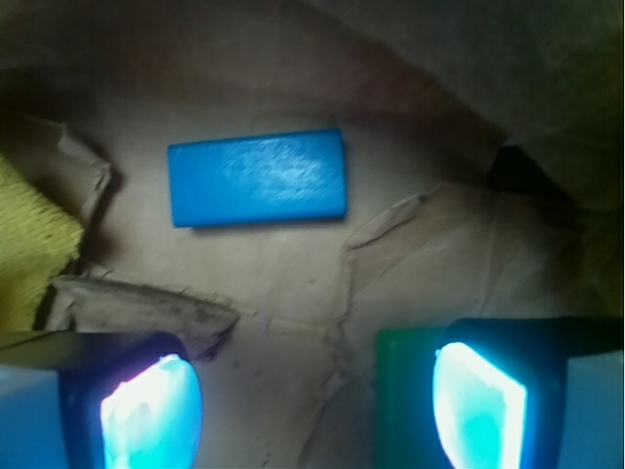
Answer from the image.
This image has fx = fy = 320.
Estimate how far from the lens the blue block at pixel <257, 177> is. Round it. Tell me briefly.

Close to 4 inches.

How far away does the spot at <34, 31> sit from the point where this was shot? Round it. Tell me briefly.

The depth is 4 inches.

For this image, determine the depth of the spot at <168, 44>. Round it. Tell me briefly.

4 inches.

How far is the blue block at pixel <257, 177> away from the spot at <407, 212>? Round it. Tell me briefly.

2 inches or so.

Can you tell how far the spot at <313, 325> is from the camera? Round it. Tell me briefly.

Its depth is about 5 inches.

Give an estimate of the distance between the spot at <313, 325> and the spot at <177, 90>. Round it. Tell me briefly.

Just about 4 inches.

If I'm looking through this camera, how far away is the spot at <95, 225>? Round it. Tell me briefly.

It's roughly 5 inches from the lens.

